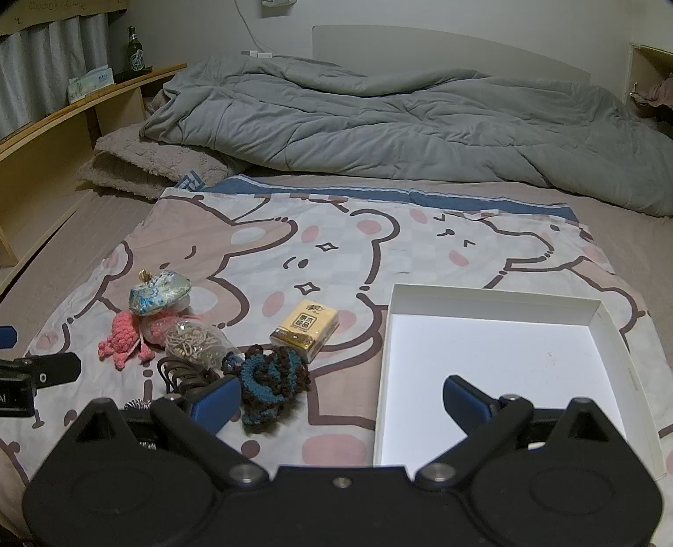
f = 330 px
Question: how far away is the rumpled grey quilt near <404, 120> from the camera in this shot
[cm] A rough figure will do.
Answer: Roughly 84 cm.

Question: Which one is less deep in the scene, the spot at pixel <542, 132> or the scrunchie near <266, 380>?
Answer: The scrunchie near <266, 380>.

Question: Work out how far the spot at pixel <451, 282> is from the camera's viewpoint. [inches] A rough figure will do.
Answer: I'd estimate 19 in.

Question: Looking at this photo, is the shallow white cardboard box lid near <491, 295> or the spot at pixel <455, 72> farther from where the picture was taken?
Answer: The spot at pixel <455, 72> is further away.

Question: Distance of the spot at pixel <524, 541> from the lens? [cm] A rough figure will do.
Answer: About 3 cm from the camera.

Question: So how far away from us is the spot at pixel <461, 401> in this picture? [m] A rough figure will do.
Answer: The camera is 0.10 m from the spot at pixel <461, 401>.

